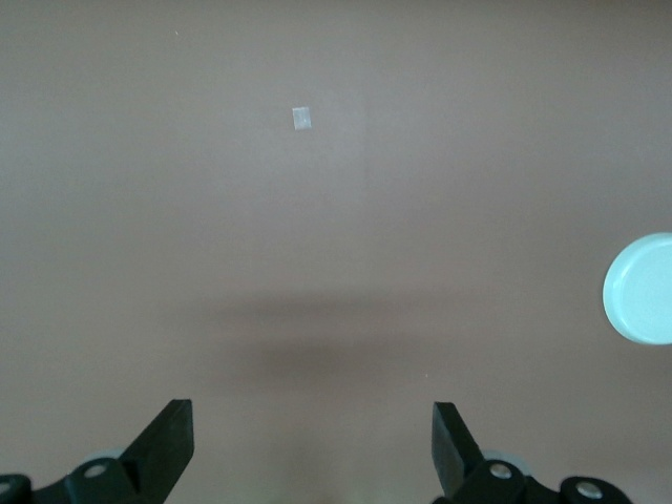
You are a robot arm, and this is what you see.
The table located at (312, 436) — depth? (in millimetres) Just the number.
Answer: 659
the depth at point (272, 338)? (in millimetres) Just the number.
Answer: 634
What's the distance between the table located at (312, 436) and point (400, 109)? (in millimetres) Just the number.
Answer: 528
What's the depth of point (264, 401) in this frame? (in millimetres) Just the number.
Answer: 649
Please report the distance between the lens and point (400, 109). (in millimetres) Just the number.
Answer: 591
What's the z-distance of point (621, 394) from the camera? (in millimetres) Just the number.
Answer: 665
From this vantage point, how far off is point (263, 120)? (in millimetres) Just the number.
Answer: 588
